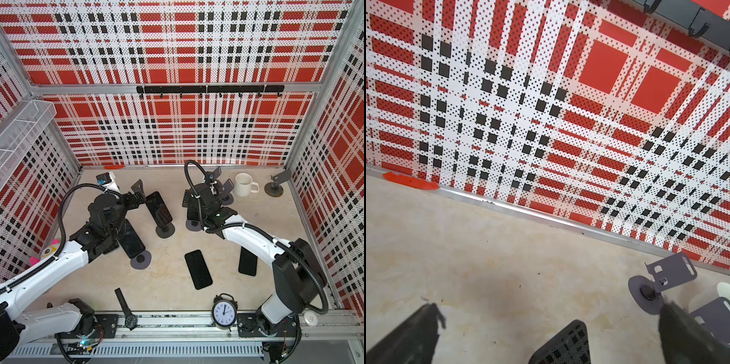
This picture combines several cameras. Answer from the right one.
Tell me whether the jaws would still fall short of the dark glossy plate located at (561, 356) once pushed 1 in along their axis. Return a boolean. True
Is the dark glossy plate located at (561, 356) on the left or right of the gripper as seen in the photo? Right.
